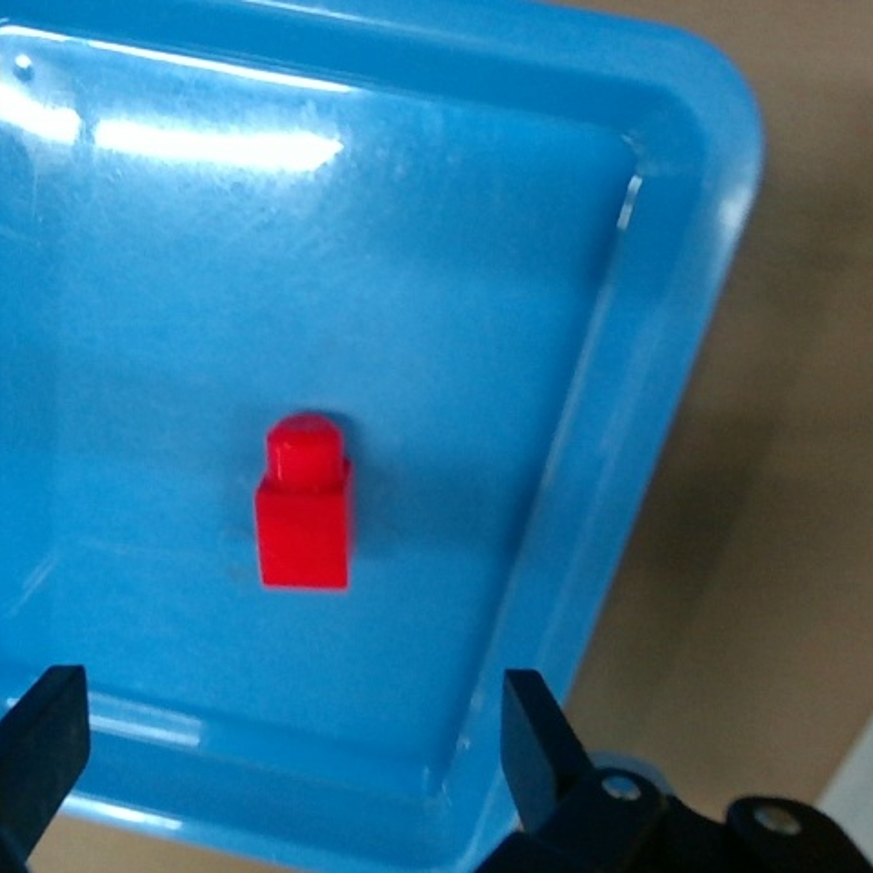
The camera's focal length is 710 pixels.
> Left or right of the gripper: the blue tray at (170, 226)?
Left
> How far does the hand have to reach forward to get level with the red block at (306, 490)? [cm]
8.2 cm
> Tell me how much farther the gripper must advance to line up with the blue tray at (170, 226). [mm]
87 mm
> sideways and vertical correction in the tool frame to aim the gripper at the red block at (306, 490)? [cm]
0.1 cm left / 4.0 cm up
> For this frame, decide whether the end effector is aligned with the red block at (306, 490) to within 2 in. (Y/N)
Y
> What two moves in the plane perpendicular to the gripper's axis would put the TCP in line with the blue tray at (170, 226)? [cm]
4.7 cm left / 12.9 cm up
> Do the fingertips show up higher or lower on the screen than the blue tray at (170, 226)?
Lower
